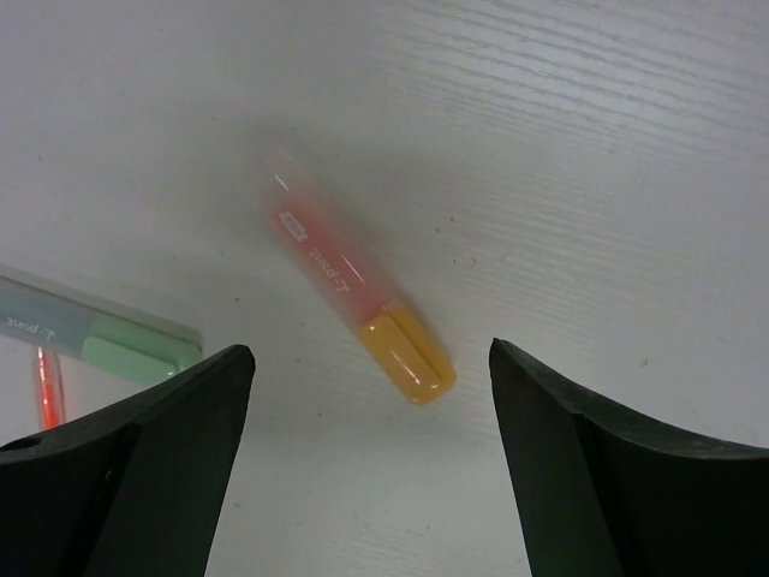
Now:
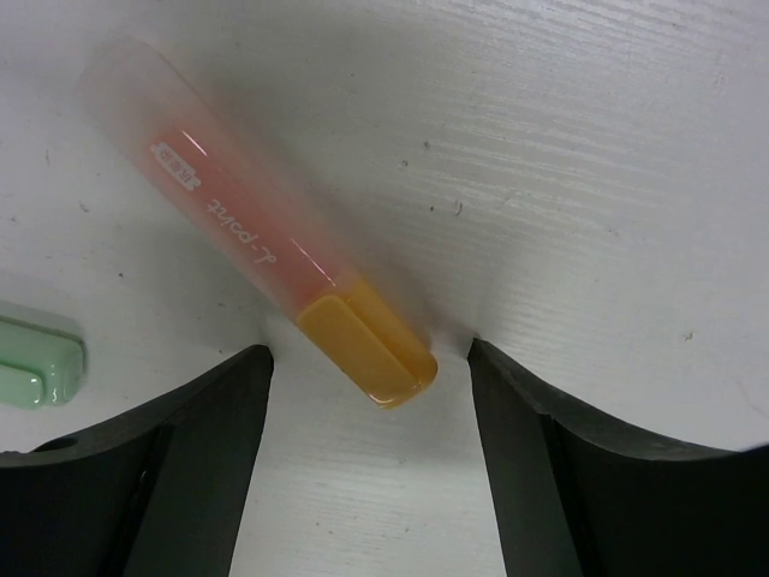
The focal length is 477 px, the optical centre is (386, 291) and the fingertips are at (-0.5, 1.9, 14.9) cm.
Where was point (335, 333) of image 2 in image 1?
[384, 343]
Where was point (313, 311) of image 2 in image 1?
[370, 327]
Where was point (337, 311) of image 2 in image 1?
[387, 327]
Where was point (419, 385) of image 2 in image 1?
[444, 387]
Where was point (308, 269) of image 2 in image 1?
[370, 297]
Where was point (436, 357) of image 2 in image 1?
[455, 367]
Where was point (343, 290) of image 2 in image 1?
[392, 312]
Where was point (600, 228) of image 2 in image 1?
[571, 279]
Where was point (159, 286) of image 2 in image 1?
[262, 309]
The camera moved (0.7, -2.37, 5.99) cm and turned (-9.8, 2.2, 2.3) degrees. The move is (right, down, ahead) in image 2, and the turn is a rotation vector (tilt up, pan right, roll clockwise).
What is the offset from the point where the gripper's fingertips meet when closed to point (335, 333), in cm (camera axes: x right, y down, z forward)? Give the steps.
Match in image 1: (384, 343)
Lens distortion: small
Without the rotation = (384, 343) rotated by (9.8, -2.2, -2.3) degrees = (366, 262)
Disparity in y = 262 - 333 = -71 px
Pixels from centre = 262 - 291 = -29 px
Depth = (focal length * move down - pixels from centre * move ahead) / disparity = (477 * (-2.37) - (-29) * 5.99) / (-71) = (-1130.49 - (-173.71)) / (-71) = -956.78 / (-71) = 13.5 cm
Right of the camera = (x - centre x) * depth / focal length = (335 - 386) * 13.5 / 477 = -1.4 cm
Down from the camera = (y - centre y) * depth / focal length = (333 - 291) * 13.5 / 477 = 1.2 cm
From the fingertips = (right, down, depth) - fingertips = (-1.4, 1.2, 13.5) - (-0.5, 1.9, 14.9) = (-0.9, -0.7, -1.4) cm
Would closing now pinch that exact spot? maybe
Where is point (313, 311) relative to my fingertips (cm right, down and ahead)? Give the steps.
Match in image 1: (370, 327)
Lens distortion: small
Without the rotation = (370, 327) rotated by (9.8, -2.2, -2.3) degrees = (351, 246)
Disparity in y = 246 - 311 = -65 px
Pixels from centre = 246 - 291 = -45 px
Depth = (focal length * move down - pixels from centre * move ahead) / disparity = (477 * (-2.37) - (-45) * 5.99) / (-65) = (-1130.49 - (-269.55)) / (-65) = -860.94 / (-65) = 13.2 cm
Right of the camera = (x - centre x) * depth / focal length = (313 - 386) * 13.2 / 477 = -2.0 cm
Down from the camera = (y - centre y) * depth / focal length = (311 - 291) * 13.2 / 477 = 0.6 cm
From the fingertips = (right, down, depth) - fingertips = (-2.0, 0.6, 13.2) - (-0.5, 1.9, 14.9) = (-1.5, -1.3, -1.7) cm
Would closing now pinch that exact spot? no
